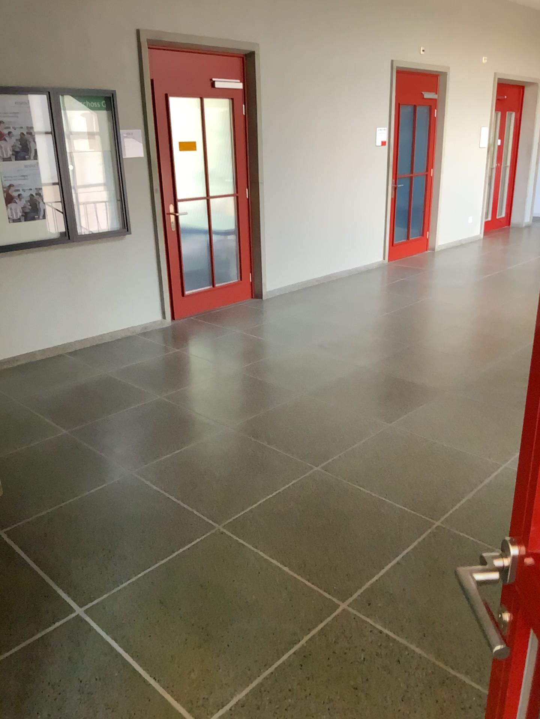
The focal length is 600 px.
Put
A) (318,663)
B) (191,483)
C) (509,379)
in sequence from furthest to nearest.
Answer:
1. (509,379)
2. (191,483)
3. (318,663)

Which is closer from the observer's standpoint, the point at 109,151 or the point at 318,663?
the point at 318,663

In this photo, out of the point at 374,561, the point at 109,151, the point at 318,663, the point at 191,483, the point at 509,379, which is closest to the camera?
the point at 318,663

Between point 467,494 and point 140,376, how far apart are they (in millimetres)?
2453

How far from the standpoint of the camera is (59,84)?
4.45 meters

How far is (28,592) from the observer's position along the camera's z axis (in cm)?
226

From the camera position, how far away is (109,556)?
2.45 metres

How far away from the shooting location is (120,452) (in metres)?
3.28

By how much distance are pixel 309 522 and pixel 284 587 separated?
416 mm

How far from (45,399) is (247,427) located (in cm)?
143

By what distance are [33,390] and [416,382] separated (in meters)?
2.63

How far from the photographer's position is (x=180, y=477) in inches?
119

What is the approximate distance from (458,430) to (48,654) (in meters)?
2.40

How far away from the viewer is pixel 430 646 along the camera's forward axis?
1986mm

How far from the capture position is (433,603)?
216cm

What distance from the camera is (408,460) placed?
3.14 meters

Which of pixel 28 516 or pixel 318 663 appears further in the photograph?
pixel 28 516

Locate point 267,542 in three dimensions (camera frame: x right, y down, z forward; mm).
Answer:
(-7, 803, 2520)

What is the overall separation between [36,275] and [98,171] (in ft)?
3.18

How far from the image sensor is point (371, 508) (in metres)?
2.73

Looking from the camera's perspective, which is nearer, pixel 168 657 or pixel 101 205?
pixel 168 657

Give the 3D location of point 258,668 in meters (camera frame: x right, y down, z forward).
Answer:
(-0.03, 1.02, 1.92)

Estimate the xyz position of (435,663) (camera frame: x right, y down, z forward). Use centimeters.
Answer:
(54, 100, 192)
